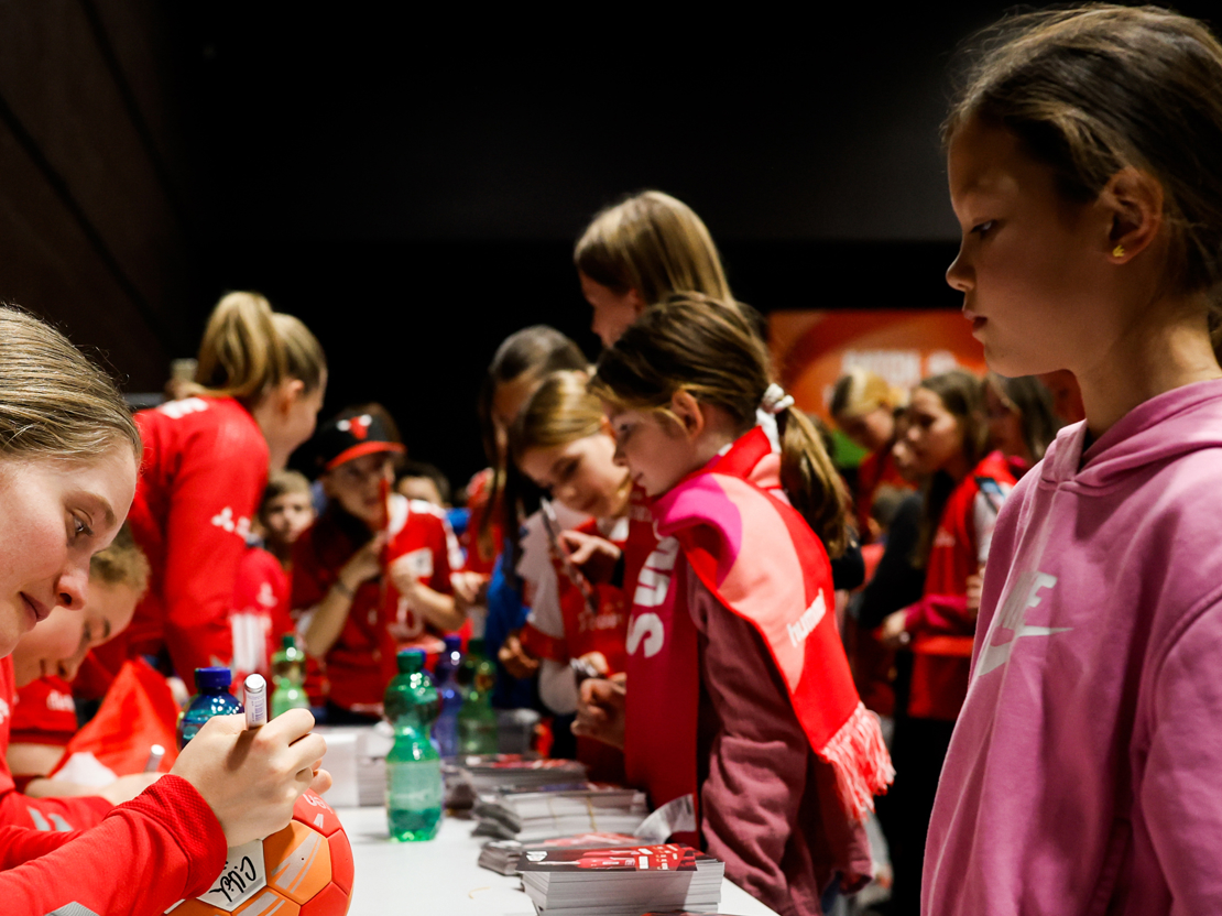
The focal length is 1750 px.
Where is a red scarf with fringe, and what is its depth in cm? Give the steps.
Pixel: (755, 590)
Opposite edges: (706, 466), (854, 822)
Span in the image = sqrt((854 - 706)**2 + (822 - 466)**2) = 386 px
Physical span ~ 43.1 cm
Distance = focal length * physical span / span in the image = 1750 * 43.1 / 386 = 195.4 cm
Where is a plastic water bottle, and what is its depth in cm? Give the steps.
Pixel: (412, 752)
Opposite edges: (410, 650), (414, 839)
Span in the image = sqrt((414 - 410)**2 + (839 - 650)**2) = 189 px
Physical span ~ 21.4 cm
Distance = focal length * physical span / span in the image = 1750 * 21.4 / 189 = 198.1 cm
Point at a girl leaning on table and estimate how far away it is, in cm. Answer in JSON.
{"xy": [1150, 630], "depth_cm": 111.4}
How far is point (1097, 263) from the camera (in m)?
1.222
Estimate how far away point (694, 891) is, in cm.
153.5
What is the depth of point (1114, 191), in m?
1.201
